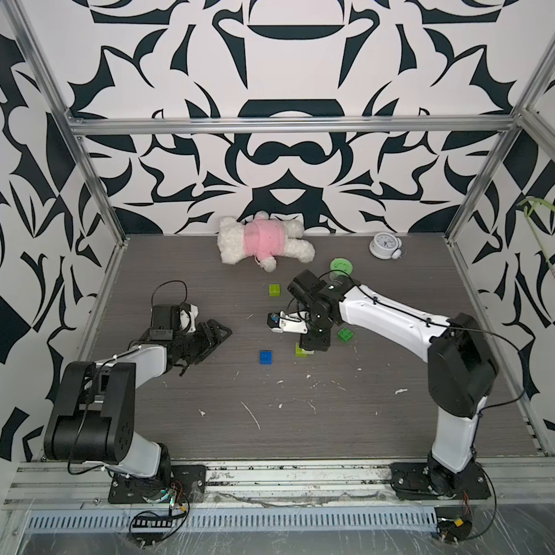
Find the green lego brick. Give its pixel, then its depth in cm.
(344, 335), 96.8 cm
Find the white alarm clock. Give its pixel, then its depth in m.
(383, 245), 1.159 m
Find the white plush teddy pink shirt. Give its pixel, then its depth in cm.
(265, 239), 109.6 cm
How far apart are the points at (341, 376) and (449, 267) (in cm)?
58.3
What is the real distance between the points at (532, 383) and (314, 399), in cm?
56.8
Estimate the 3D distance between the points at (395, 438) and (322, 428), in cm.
17.1
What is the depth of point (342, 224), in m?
1.255
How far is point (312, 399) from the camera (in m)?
0.875
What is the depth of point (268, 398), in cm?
87.8
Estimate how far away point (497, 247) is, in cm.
103.9
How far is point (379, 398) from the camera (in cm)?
88.1
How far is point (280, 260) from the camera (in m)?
1.146
